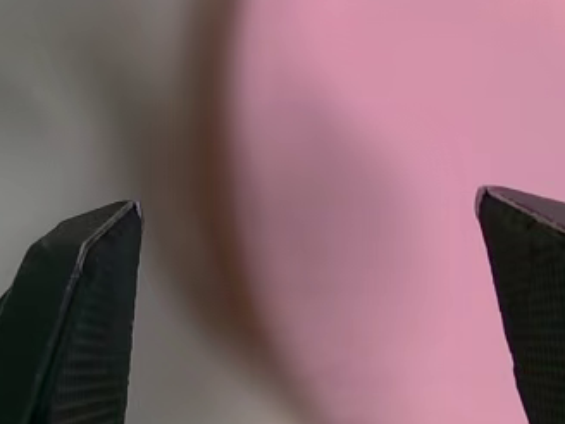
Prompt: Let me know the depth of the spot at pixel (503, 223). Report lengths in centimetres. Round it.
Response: 10 cm.

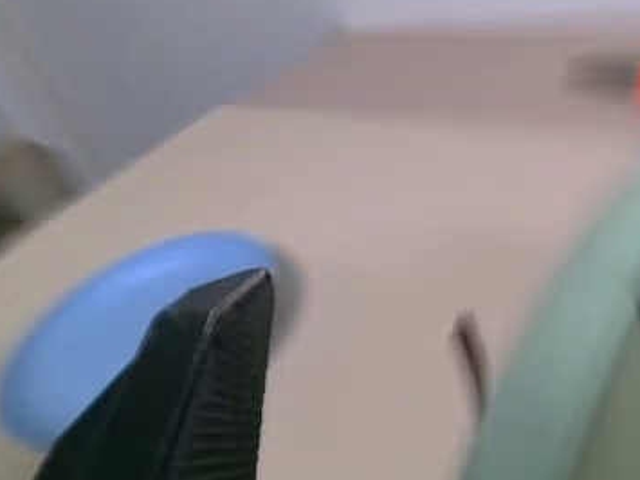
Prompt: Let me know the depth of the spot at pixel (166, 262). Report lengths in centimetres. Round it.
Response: 54 cm.

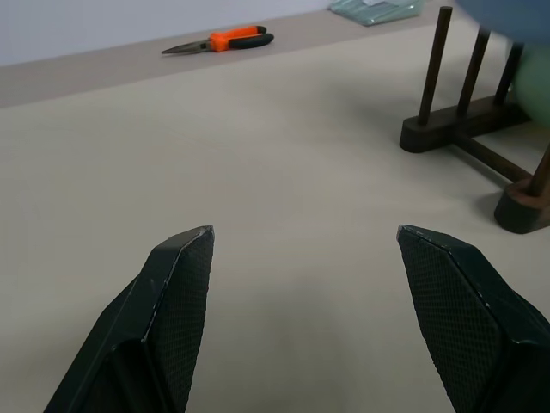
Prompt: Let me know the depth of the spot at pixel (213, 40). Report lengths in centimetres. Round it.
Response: 50 cm.

